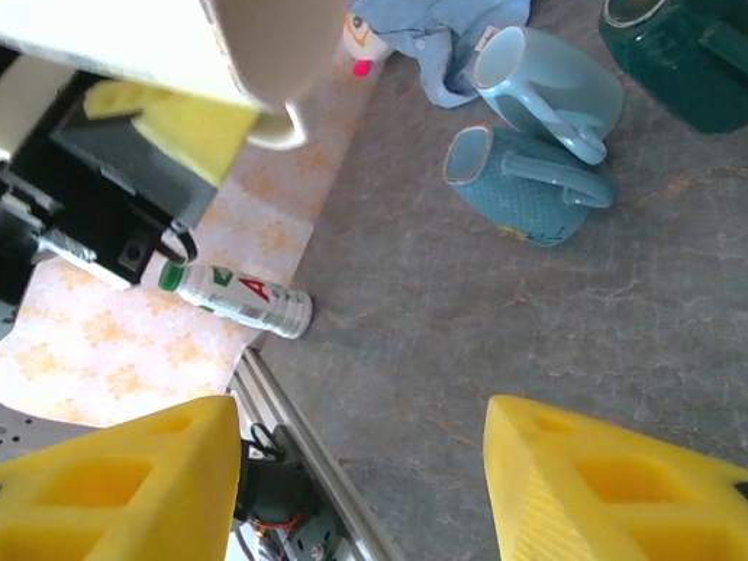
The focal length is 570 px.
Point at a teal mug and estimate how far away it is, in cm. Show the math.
Position in the image: (531, 187)
Endpoints: (449, 148), (585, 216)
Span in pixels = √((585 - 449)² + (216 - 148)²) = 152 px
Actual span ≈ 12.0 cm
Depth = focal length · actual span / span in pixels = 570 · 12.0 / 152 = 45.0 cm
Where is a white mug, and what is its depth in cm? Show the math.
Position in the image: (547, 89)
Endpoints: (478, 55), (616, 121)
Span in pixels = √((616 - 478)² + (121 - 55)²) = 153 px
Actual span ≈ 12.4 cm
Depth = focal length · actual span / span in pixels = 570 · 12.4 / 153 = 46.2 cm
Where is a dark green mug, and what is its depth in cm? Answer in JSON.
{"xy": [684, 28], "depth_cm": 32.0}
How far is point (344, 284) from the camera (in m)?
0.731
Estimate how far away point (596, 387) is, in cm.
39.1
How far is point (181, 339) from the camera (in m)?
0.873
